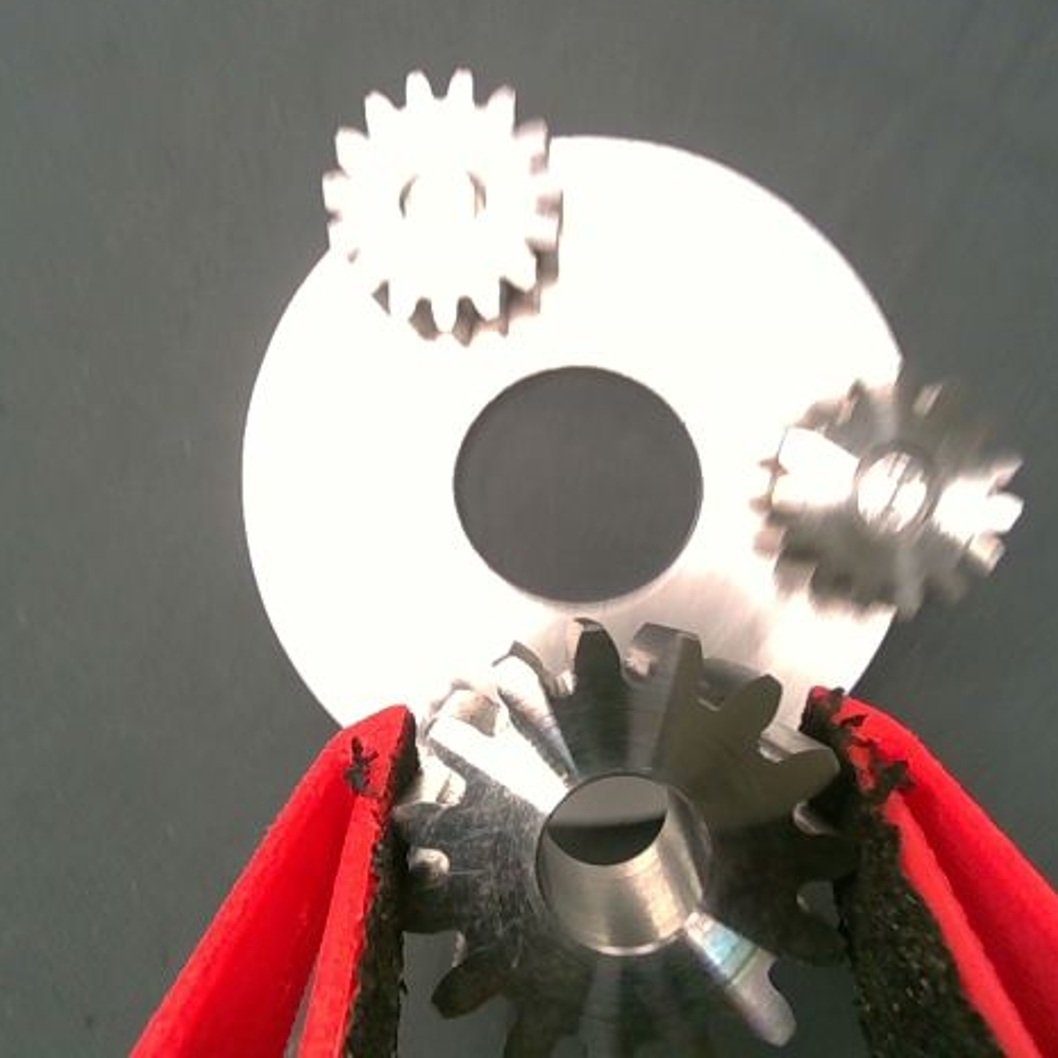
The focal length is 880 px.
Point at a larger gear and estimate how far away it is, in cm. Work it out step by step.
Position in the image: (652, 943)
Opposite edges: (410, 843), (832, 833)
Size in the image = sqrt((832 - 410)**2 + (843 - 833)**2) = 422 px
Physical size ~ 3.8 cm
Depth = focal length * physical size / size in the image = 880 * 3.8 / 422 = 7.9 cm
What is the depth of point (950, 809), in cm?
7.2
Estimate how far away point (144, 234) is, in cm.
19.0
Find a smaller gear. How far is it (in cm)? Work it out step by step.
Position in the image: (441, 200)
Opposite edges: (366, 111), (531, 288)
Size in the image = sqrt((531 - 366)**2 + (288 - 111)**2) = 242 px
Physical size ~ 4.4 cm
Depth = focal length * physical size / size in the image = 880 * 4.4 / 242 = 16.0 cm
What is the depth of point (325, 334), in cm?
18.0
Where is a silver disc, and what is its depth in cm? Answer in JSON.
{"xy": [698, 291], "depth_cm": 18.1}
